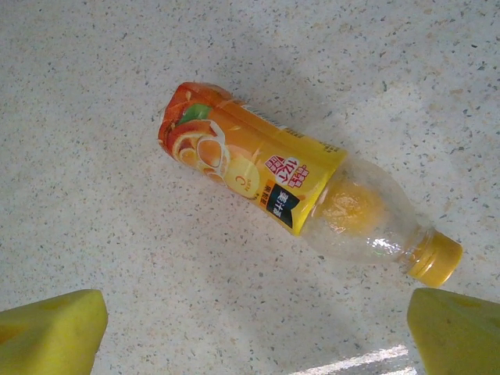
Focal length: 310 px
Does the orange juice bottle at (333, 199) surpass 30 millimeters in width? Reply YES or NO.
YES

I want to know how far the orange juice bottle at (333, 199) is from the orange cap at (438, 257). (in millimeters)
63 millimeters

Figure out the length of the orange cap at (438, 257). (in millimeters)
28 millimeters

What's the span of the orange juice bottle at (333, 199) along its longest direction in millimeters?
199 millimeters

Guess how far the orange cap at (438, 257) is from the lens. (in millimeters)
162 millimeters

